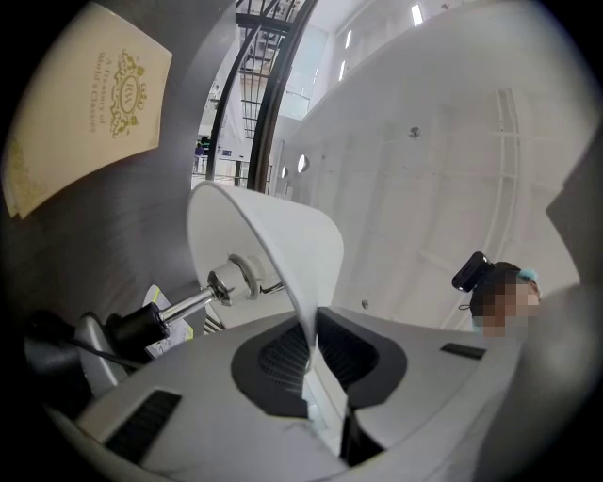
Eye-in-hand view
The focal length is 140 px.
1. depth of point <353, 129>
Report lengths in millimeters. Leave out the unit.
2602
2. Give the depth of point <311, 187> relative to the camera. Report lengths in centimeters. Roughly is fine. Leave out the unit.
401
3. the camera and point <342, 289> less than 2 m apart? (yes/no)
no
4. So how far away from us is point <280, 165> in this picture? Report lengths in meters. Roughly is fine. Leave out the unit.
5.37
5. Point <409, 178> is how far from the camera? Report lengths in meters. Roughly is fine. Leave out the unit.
1.84
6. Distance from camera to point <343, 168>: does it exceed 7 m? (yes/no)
no
